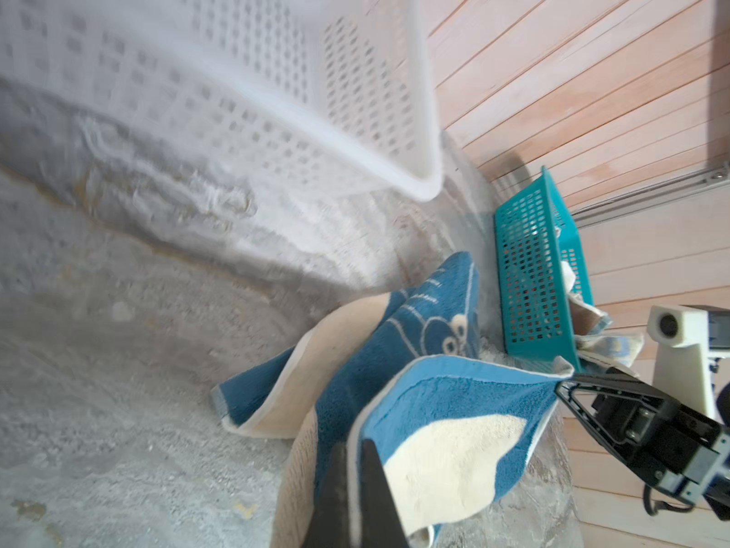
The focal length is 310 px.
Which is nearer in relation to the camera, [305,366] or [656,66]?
[305,366]

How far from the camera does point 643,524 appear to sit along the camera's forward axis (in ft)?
2.04

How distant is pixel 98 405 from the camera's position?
0.464ft

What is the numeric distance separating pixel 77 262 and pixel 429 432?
219 mm

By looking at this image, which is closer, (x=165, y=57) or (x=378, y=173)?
(x=165, y=57)

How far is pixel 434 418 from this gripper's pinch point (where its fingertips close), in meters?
0.13

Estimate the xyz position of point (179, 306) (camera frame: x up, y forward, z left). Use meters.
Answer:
(-0.018, 0.177, 0.110)

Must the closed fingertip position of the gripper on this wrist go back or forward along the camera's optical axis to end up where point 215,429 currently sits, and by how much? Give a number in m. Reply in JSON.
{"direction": "forward", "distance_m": 0.083}

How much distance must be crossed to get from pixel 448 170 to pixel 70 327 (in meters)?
0.50

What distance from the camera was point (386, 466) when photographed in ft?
0.58

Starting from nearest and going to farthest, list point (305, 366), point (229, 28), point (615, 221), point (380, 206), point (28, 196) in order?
point (28, 196) → point (305, 366) → point (229, 28) → point (380, 206) → point (615, 221)

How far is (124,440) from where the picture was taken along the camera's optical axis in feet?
0.48

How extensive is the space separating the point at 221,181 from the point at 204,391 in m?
0.13

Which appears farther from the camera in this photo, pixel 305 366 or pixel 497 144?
pixel 497 144

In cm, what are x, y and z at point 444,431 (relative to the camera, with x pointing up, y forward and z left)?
(-10.2, 21.2, -5.5)

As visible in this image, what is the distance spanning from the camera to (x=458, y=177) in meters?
0.54

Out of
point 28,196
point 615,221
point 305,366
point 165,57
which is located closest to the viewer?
point 165,57

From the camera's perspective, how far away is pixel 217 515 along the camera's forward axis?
0.17 metres

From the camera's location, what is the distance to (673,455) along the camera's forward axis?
0.826 feet

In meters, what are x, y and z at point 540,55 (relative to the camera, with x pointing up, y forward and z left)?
(0.288, 0.449, -0.247)

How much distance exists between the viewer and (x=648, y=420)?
26.4cm

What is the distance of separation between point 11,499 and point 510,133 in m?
0.69

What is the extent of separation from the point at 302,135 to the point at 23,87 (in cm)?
14.2

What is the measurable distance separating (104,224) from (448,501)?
27.9cm

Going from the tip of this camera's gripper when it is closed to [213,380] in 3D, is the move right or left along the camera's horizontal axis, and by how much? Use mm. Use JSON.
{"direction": "left", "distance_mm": 88}

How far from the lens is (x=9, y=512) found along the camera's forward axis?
4.53 inches

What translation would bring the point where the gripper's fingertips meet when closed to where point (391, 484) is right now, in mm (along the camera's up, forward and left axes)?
(-66, 90, -20)
